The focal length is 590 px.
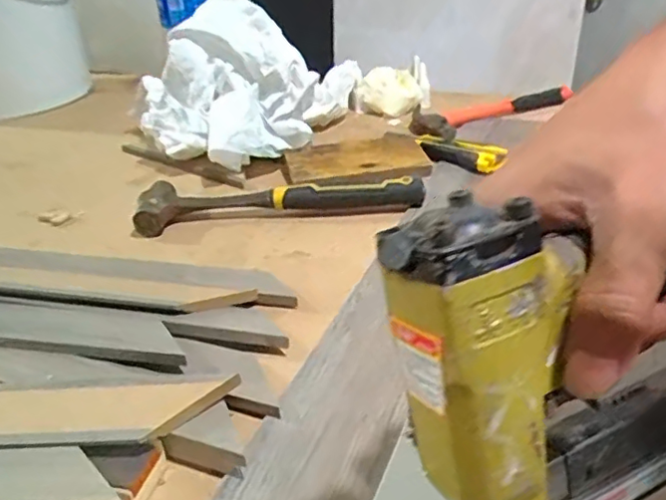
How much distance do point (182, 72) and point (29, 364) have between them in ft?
1.377

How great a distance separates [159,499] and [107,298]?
176mm

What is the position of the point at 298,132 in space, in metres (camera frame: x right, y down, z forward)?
(-0.040, -0.137, 0.695)

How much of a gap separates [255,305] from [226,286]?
0.027 metres

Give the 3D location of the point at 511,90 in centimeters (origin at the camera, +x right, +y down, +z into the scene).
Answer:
(65.1, -58.3, 218.4)

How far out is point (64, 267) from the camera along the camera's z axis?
48.9cm

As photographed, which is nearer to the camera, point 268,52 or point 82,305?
point 82,305

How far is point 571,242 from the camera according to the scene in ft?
0.659

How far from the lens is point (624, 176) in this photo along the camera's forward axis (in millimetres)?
187

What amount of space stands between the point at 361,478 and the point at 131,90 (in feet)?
3.389

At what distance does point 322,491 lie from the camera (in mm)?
301

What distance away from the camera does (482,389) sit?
0.178 meters

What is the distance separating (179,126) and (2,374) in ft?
1.309

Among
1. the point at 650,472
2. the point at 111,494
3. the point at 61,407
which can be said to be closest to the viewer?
the point at 650,472

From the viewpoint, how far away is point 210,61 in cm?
70.3

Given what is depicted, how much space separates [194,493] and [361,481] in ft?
0.295

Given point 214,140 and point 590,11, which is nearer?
point 214,140

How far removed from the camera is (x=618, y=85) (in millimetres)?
214

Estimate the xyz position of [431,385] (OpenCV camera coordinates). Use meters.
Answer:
(0.031, 0.043, 0.187)

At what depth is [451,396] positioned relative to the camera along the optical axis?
179 millimetres

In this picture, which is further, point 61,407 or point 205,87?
point 205,87

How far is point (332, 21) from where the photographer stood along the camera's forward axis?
244.3 centimetres

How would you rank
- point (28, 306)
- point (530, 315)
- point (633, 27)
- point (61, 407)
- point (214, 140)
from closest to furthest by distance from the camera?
point (530, 315) → point (61, 407) → point (28, 306) → point (214, 140) → point (633, 27)
